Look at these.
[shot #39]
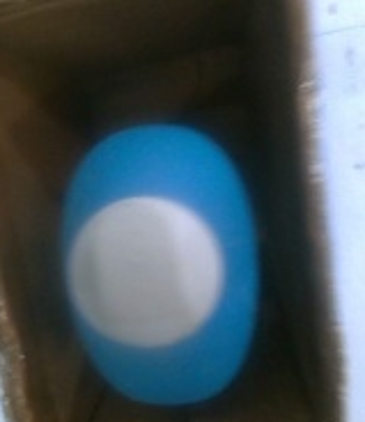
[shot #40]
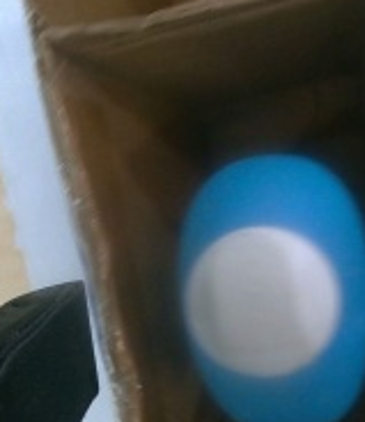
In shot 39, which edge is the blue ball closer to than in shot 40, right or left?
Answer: Left.
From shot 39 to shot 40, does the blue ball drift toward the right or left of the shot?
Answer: Right.
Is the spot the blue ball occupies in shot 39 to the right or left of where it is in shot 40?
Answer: Left.
